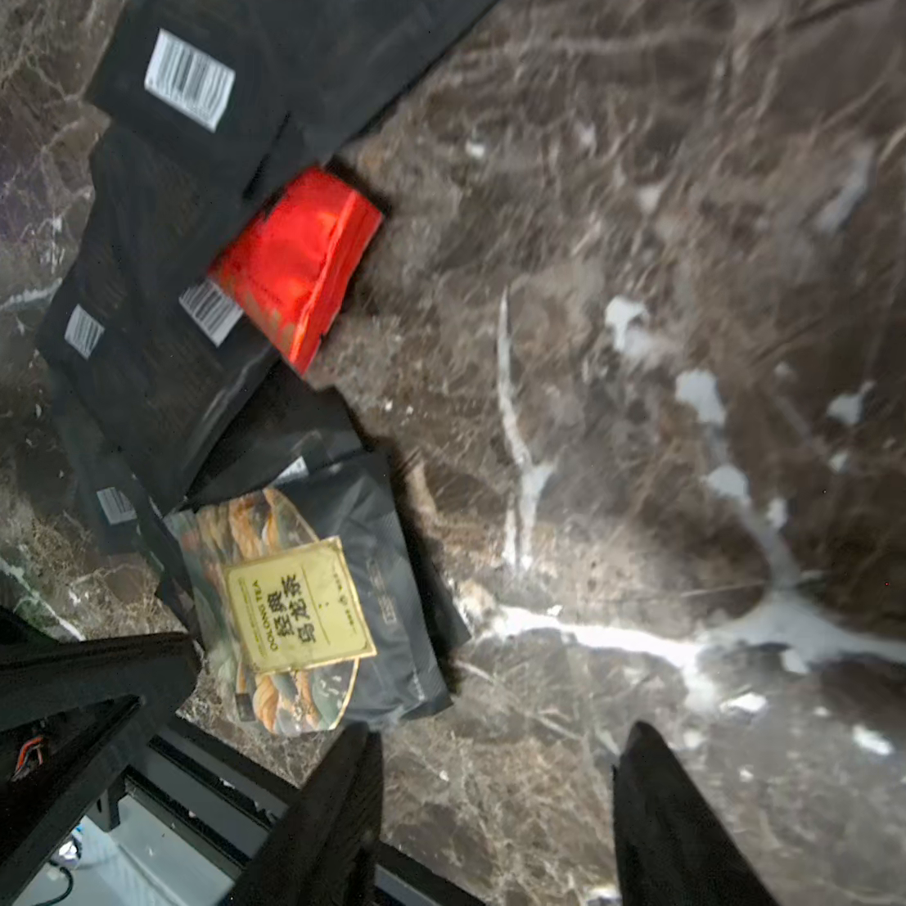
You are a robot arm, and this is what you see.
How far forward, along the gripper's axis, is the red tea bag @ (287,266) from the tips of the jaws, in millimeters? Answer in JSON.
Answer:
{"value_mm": 108}
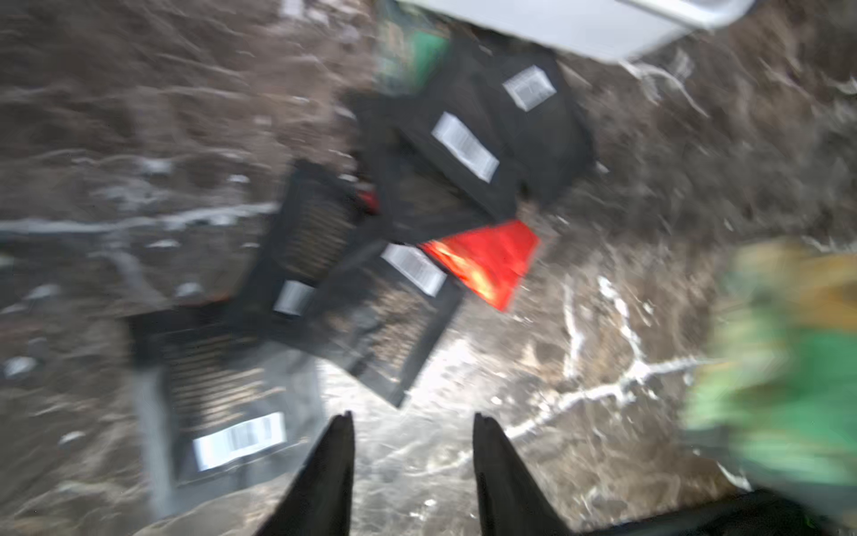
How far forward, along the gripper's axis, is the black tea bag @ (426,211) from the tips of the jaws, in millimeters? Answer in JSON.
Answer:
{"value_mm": 89}
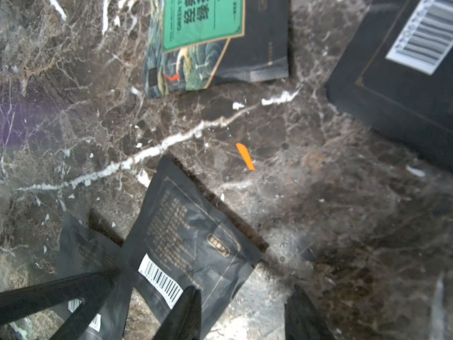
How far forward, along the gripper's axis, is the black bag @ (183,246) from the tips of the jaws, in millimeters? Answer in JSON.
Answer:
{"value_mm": 36}
